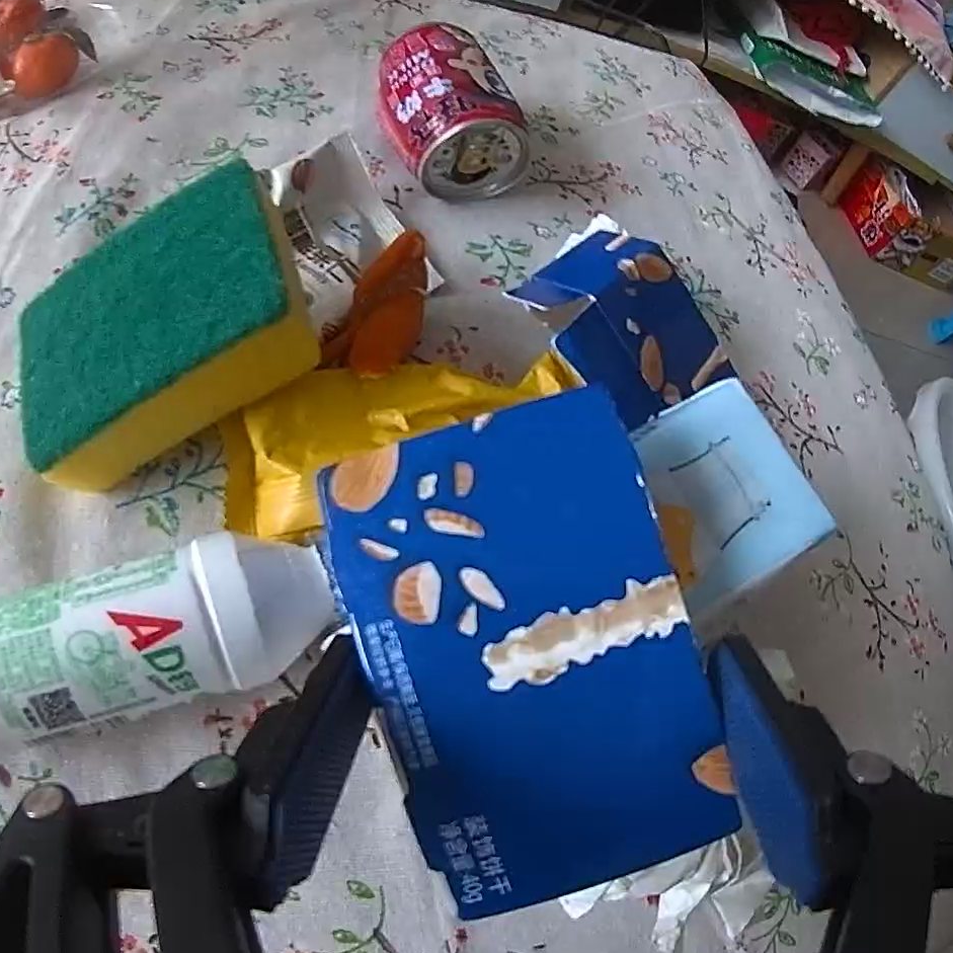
1. Hit the yellow wrapper sideways toward the farthest side edge of the frame. Which way is that, right or left?
right
2. After mirroring the image top-to-bottom, is the yellow wrapper on the left or right side?
left
3. Facing the lens head-on, would the green sponge be off to your right or left?
right
